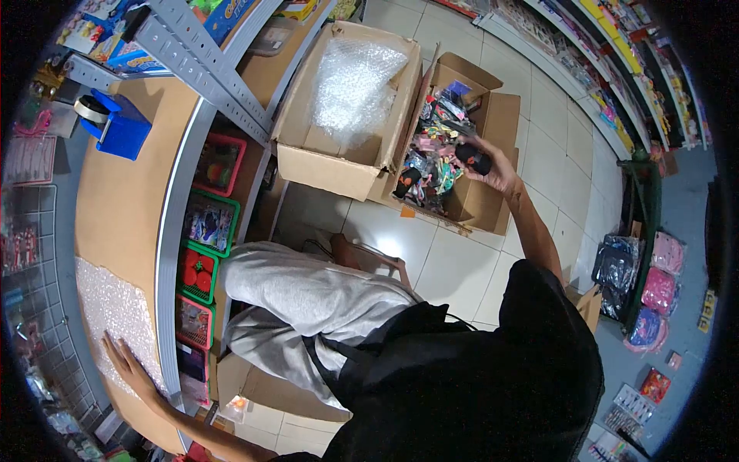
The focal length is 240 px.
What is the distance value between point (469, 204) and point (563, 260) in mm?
1282

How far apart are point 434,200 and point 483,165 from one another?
20.0 centimetres

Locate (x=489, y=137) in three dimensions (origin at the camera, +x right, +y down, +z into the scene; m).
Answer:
(0.312, -0.240, 0.486)

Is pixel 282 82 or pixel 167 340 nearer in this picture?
pixel 167 340

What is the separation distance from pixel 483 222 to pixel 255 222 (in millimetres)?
715

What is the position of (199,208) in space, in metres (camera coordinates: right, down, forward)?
(-0.380, -0.061, 0.457)

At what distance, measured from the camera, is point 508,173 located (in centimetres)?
41.5

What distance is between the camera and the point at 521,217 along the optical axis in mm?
388

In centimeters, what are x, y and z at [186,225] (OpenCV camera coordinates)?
(-42.0, -2.3, 45.6)

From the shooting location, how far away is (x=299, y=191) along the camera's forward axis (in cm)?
94.0

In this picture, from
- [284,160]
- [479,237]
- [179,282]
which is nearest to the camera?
[284,160]

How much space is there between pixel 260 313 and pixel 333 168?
0.435m

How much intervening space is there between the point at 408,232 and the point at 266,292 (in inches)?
50.78

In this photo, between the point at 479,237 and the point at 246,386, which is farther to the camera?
the point at 479,237

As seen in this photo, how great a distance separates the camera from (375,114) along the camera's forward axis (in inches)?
23.33

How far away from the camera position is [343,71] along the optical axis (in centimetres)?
46.6

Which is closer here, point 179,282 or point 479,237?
point 179,282

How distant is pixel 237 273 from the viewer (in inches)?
17.39

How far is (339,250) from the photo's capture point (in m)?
0.856

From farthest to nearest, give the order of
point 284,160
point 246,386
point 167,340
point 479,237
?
point 479,237
point 246,386
point 284,160
point 167,340

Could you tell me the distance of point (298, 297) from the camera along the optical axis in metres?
0.433

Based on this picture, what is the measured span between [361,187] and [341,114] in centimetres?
22.3

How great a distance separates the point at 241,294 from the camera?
0.438 m
